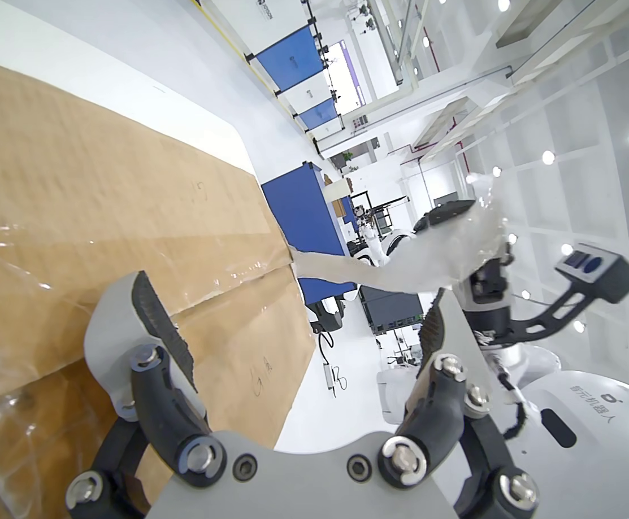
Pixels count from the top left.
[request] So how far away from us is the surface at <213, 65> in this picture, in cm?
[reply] ~278.2 cm.
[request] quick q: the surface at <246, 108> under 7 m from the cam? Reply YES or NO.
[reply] YES.
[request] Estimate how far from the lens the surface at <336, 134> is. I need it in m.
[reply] ~6.611 m.
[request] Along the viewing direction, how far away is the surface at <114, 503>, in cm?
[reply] ~5.6 cm.
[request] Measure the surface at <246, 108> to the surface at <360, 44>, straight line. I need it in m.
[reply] ~4.230 m.
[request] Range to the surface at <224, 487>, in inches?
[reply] ~2.0 in.
